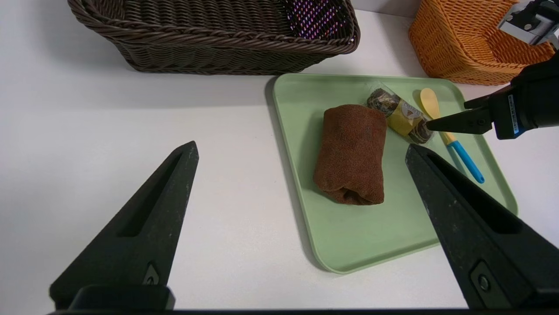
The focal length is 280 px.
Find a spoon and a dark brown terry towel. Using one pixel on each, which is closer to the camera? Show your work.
Spoon: at (429, 102), depth: about 48.3 cm
Dark brown terry towel: at (348, 171), depth: about 31.0 cm
Comparison: 31.0 < 48.3
Answer: dark brown terry towel
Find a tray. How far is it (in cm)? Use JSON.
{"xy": [361, 235], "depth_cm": 34.6}
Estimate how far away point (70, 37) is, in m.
0.32
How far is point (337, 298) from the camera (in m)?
0.31
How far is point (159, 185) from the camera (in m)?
0.09
